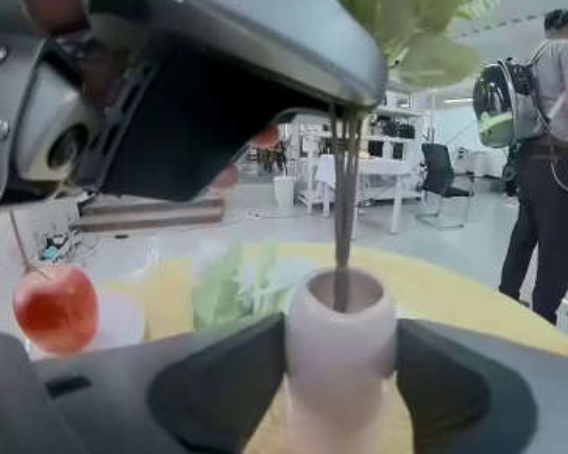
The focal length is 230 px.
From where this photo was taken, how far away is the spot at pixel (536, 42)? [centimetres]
About 154.1 cm.
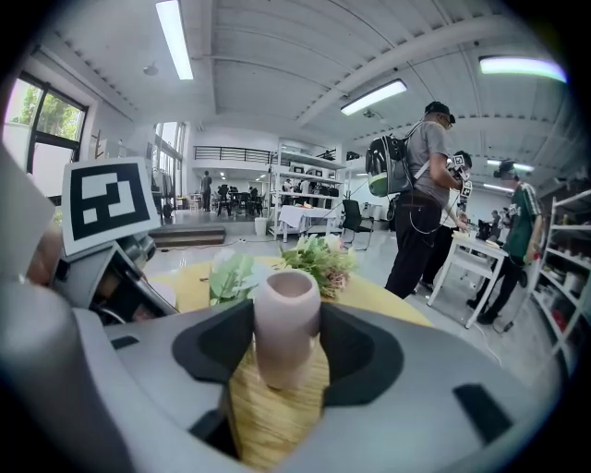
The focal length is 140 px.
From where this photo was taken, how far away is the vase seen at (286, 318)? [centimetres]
About 7.7 cm.
